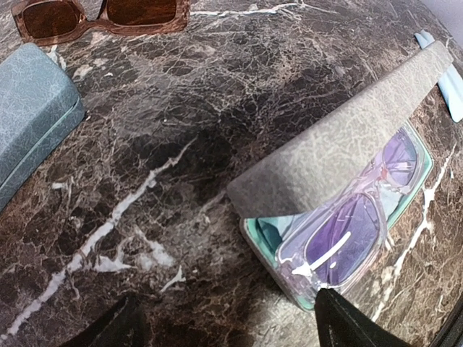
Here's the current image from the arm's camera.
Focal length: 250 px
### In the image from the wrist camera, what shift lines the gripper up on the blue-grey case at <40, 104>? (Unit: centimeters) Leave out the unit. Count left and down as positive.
(9.8, -7.9)

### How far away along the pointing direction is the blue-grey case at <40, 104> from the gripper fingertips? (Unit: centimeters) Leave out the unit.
4.3

